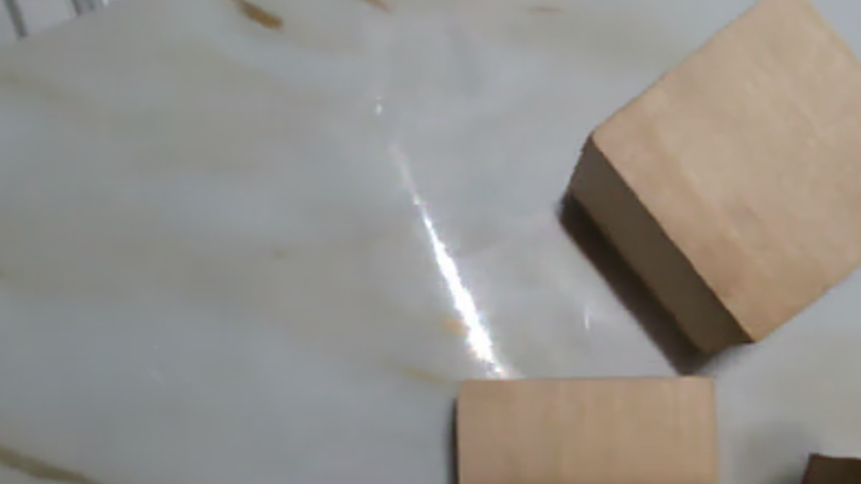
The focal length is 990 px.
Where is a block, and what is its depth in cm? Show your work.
Pixel: (763, 168)
Edge pixels: (670, 70), (840, 279)
Size in the image = sqrt((840 - 670)^2 + (279 - 70)^2) = 269 px
Physical size ≈ 6.0 cm
Distance = focal length * physical size / size in the image = 990 * 6.0 / 269 = 22.1 cm
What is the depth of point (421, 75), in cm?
29.0
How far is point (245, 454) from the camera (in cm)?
28.5
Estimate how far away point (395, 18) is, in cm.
29.1
